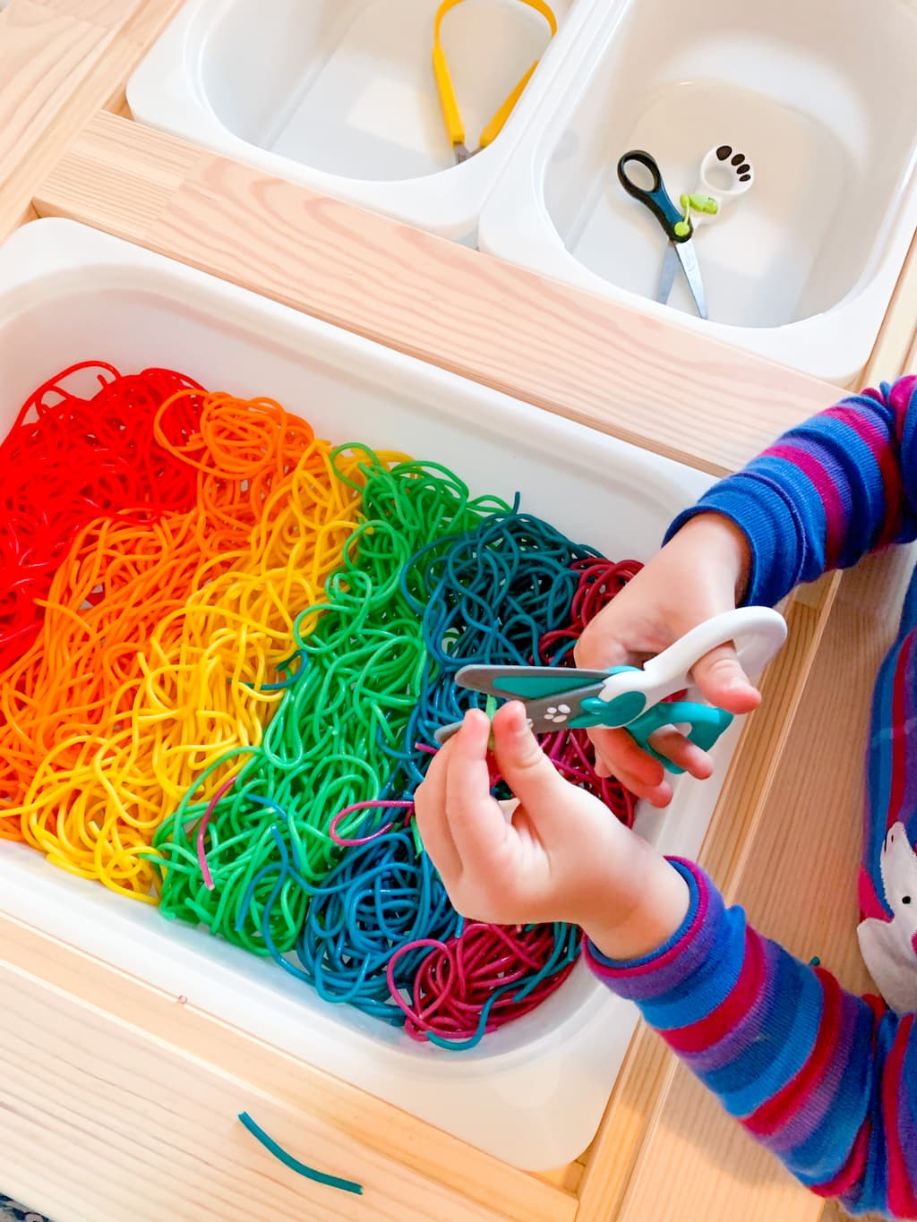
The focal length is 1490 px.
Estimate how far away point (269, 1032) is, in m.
0.614
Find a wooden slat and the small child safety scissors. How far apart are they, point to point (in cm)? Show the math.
Wooden slat: at (432, 297), depth ~ 74.5 cm
Small child safety scissors: at (632, 686), depth ~ 52.1 cm
Gap across the image ~ 19.7 cm
Depth gap = 74.5 - 52.1 = 22.4 cm
Total distance = sqrt(gap across the image**2 + depth gap**2) = sqrt(19.7**2 + 22.4**2) = 29.8 cm
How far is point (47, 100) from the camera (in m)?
0.786
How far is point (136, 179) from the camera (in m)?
0.768
